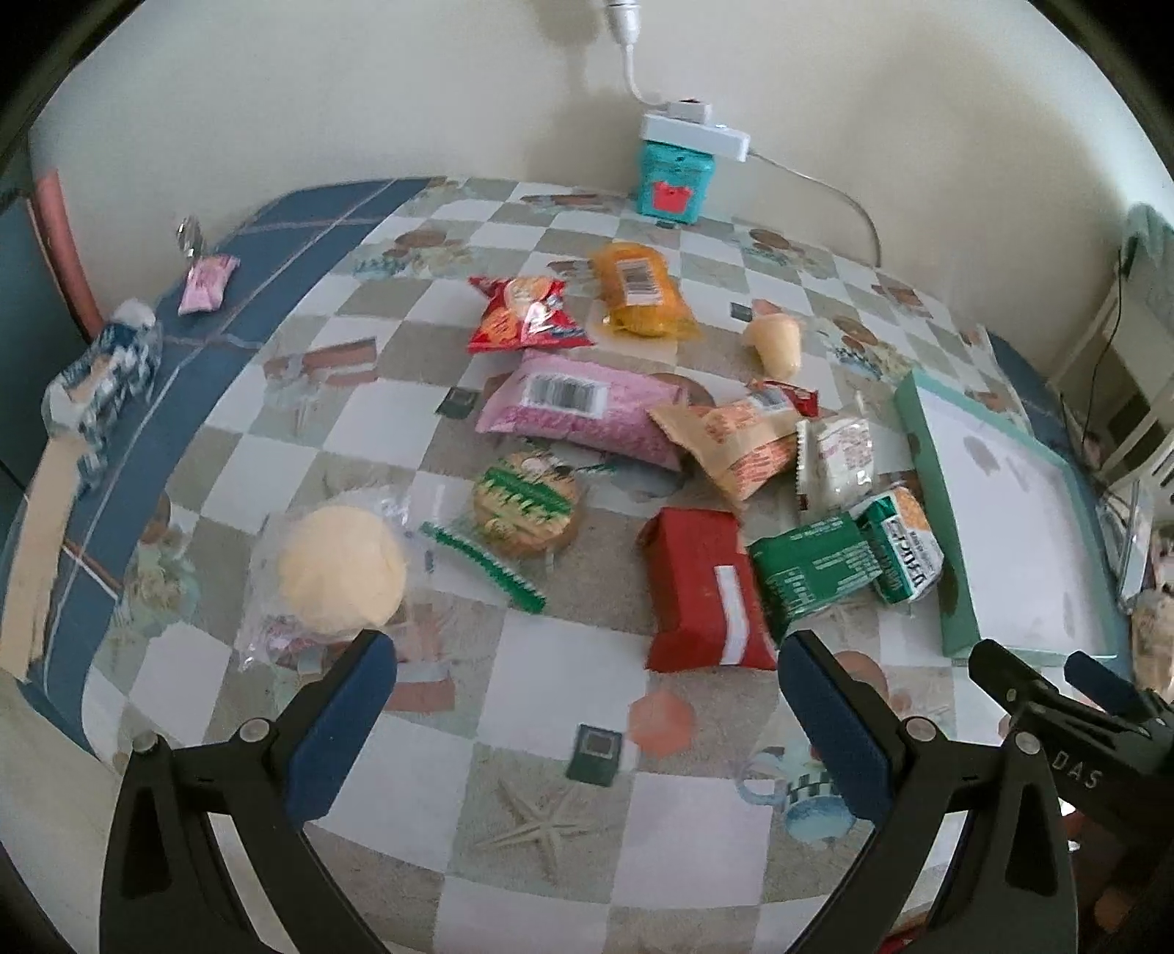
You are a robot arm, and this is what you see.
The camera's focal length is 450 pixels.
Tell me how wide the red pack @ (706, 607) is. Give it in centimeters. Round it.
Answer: 5
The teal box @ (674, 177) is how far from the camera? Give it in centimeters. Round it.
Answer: 38
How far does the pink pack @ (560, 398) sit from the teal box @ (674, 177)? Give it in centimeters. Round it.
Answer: 35
